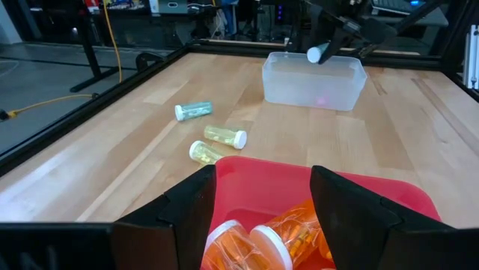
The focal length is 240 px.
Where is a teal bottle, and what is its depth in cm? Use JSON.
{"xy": [194, 111], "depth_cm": 42.5}
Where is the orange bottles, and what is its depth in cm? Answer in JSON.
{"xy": [281, 234], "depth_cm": 19.4}
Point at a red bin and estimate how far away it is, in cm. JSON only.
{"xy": [394, 193], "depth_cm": 21.1}
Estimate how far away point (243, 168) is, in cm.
24.2
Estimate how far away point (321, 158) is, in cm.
33.9
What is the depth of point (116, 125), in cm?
40.8
